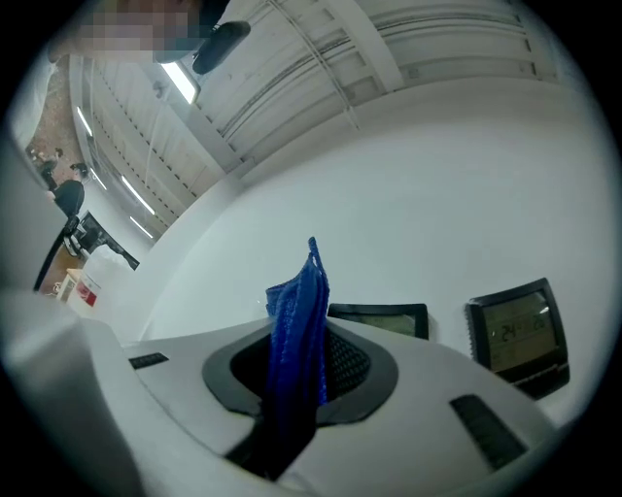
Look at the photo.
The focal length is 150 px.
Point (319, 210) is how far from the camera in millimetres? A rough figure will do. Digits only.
297

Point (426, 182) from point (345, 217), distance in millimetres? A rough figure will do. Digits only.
141

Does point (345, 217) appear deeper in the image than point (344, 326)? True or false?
true

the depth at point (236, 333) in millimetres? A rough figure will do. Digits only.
71

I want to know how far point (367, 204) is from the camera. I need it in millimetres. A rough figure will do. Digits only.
227

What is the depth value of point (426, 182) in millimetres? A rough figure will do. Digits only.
181

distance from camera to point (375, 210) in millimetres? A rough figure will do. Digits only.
208

